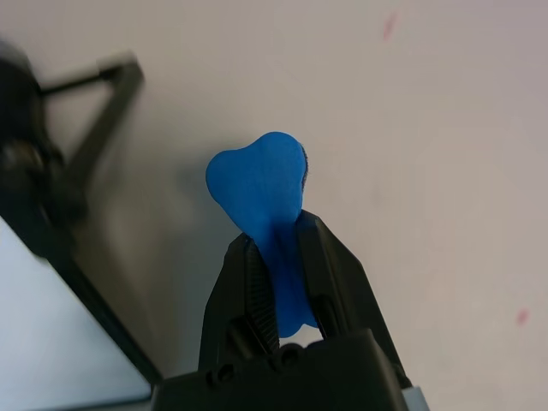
(1) Seen from the camera, which is farther off, the spot at pixel (x=261, y=108) or the spot at pixel (x=253, y=220)? Return JSON.
Solution: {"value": "spot at pixel (x=261, y=108)"}
(2) The eraser at (x=265, y=223) and the spot at pixel (x=415, y=318): which one is nearer to the camera? Return JSON.
Solution: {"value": "eraser at (x=265, y=223)"}
(3) The spot at pixel (x=197, y=377) is less than 6 inches from camera, true? Return JSON.
Solution: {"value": true}
(4) Give me the range from the camera to the spot at pixel (x=374, y=92). Report lengths in inches. Return JSON.
Solution: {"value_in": 6.2}
(5) How far away from the viewer does the spot at pixel (x=342, y=67) sit in inches? Return JSON.
Solution: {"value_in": 6.1}
